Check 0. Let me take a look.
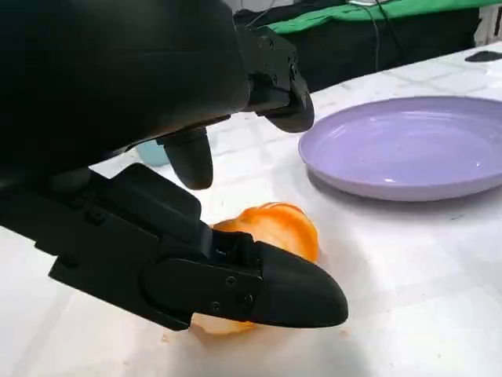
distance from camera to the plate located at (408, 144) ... 319 mm
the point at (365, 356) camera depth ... 151 mm
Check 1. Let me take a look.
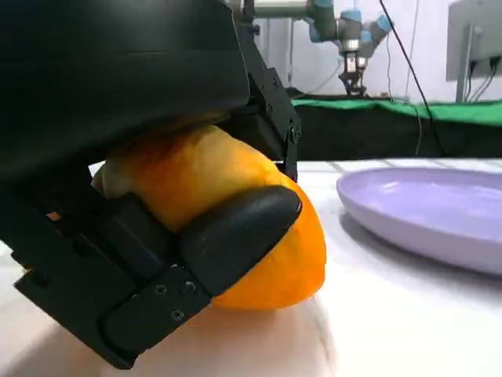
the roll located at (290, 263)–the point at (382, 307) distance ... 71 mm
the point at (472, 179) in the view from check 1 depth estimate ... 299 mm
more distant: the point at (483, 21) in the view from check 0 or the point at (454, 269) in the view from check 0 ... the point at (483, 21) in the view from check 0
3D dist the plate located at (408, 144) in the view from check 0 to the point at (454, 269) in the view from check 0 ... 171 mm
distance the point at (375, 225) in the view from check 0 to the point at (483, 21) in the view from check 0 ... 921 mm
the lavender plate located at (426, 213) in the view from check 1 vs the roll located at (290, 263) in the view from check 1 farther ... the lavender plate
